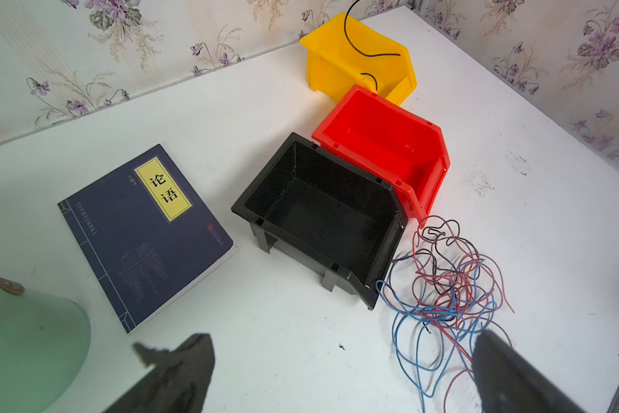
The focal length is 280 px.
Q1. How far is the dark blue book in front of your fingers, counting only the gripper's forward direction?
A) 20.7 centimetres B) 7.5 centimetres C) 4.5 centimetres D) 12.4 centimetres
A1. A)

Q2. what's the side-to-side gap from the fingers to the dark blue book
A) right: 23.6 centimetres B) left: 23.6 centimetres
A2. B)

